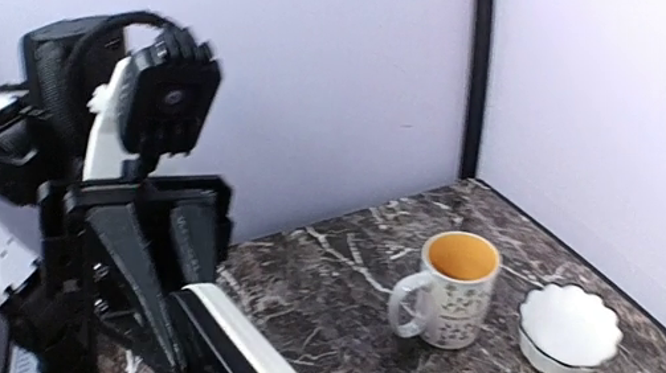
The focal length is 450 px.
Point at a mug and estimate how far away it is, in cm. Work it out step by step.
Position in the image: (460, 262)
Opposite edges: (427, 341), (459, 232)
Apparent span = sqrt((459 - 427)**2 + (341 - 232)**2) = 114 px
Actual span ~ 13.5 cm
Depth = focal length * actual span / apparent span = 450 * 13.5 / 114 = 53.3 cm
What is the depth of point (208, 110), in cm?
19.0
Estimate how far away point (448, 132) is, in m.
0.848
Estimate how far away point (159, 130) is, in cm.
18.6
